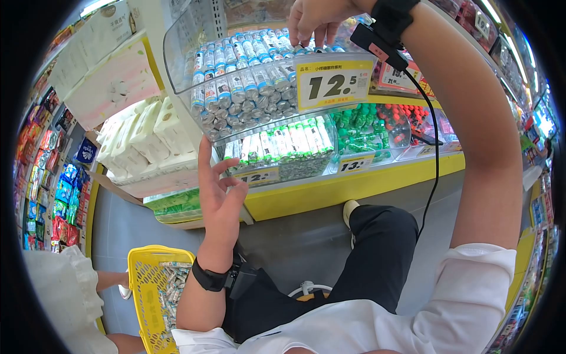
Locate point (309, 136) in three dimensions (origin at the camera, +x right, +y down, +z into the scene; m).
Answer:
(0.044, -0.106, 0.398)

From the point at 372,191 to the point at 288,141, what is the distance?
2.120 ft

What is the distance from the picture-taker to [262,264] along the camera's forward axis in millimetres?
754

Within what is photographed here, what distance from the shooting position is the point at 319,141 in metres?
0.39

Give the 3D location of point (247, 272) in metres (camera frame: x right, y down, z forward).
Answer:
(-0.065, 0.139, 0.253)

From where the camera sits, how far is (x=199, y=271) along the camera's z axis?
223 mm

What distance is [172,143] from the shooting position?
301 mm

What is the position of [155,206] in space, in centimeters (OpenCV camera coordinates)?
(-48.2, 8.3, 51.6)

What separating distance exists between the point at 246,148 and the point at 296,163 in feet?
0.38

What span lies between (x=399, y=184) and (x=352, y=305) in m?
0.84

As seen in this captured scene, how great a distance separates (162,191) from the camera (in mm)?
414

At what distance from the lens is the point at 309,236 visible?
812 mm

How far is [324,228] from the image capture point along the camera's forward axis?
0.83 m

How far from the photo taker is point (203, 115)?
6.90 inches

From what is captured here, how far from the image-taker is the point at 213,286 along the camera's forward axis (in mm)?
216

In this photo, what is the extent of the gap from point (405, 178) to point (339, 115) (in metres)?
0.65

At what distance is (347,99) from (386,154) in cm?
38.5
